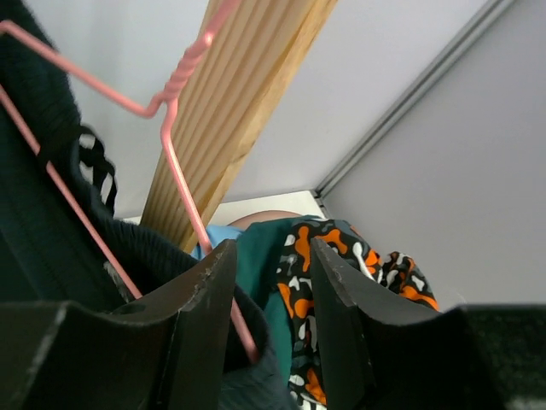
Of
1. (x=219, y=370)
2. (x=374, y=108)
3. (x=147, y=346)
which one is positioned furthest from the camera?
(x=374, y=108)

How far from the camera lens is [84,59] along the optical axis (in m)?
0.34

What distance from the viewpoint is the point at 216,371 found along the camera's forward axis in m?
0.11

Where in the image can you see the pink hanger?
(182, 70)

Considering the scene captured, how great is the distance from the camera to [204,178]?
0.603 feet

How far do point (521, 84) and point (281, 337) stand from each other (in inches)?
23.47

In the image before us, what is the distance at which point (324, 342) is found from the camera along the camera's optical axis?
0.377ft

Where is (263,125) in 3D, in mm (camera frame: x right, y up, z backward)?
(-7, 39, -160)

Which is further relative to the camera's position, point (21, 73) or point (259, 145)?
point (259, 145)

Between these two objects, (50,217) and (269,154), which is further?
(269,154)

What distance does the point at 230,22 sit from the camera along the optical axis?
5.40 inches

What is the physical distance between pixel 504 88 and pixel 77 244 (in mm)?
710

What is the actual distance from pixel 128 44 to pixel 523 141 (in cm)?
65.1

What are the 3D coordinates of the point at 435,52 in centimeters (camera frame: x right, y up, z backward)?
(30.7, 29.4, -63.1)

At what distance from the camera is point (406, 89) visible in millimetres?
704

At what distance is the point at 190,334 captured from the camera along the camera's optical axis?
0.247 ft

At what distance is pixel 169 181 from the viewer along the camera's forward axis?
208 mm

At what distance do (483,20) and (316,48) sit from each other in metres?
0.35
